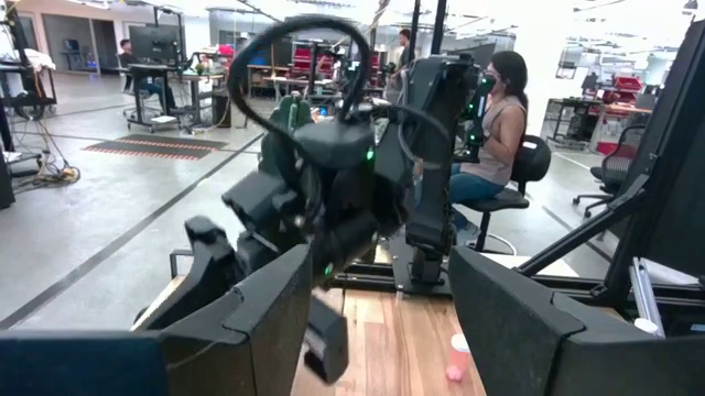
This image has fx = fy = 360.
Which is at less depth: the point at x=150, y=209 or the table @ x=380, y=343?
Of the point at x=150, y=209 and the table @ x=380, y=343, the one in front from the camera's view is the table @ x=380, y=343.

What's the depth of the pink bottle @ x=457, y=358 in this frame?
In this image, the depth of the pink bottle @ x=457, y=358 is roughly 0.48 metres.

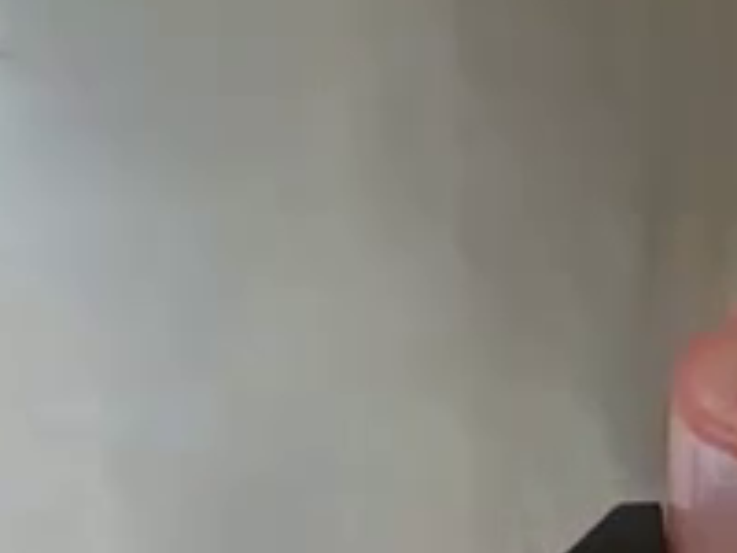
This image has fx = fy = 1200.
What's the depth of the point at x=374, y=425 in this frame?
In this image, the depth of the point at x=374, y=425 is roughly 0.11 metres.

